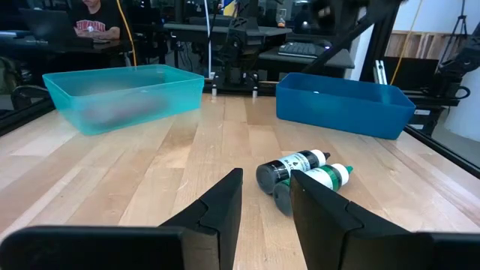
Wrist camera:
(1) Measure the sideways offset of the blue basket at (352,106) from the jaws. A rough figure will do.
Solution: Maybe 19 centimetres to the right.
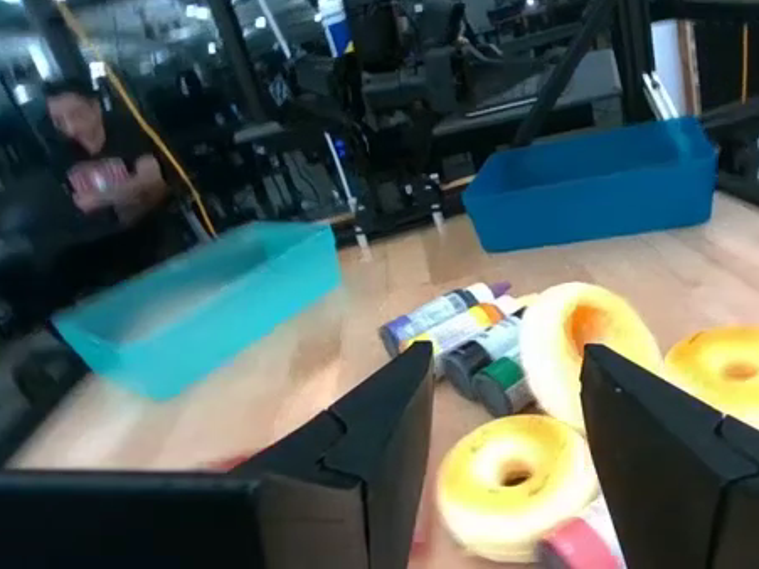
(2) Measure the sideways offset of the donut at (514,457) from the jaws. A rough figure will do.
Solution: Maybe 2 centimetres to the right.
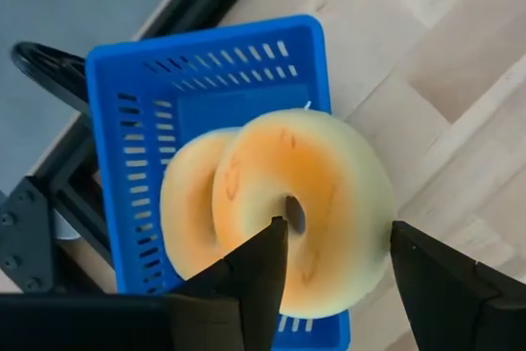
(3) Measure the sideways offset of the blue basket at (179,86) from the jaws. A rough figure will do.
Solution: Maybe 9 centimetres to the left.
